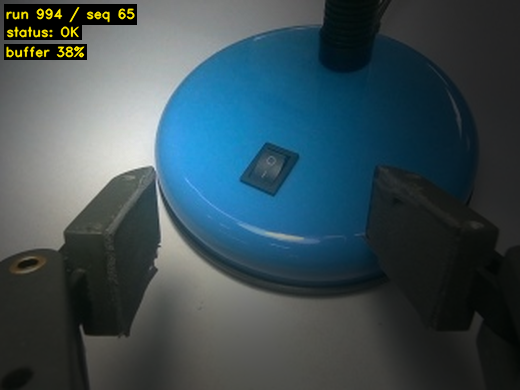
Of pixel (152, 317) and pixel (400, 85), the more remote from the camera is pixel (400, 85).
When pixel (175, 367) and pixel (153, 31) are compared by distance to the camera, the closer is pixel (175, 367).
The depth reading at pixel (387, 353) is 124 millimeters.
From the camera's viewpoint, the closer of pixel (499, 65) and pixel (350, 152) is pixel (350, 152).
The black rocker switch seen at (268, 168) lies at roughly 137 millimeters from the camera.
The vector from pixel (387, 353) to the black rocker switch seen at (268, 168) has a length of 78 millimeters.
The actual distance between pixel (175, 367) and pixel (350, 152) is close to 104 millimeters.
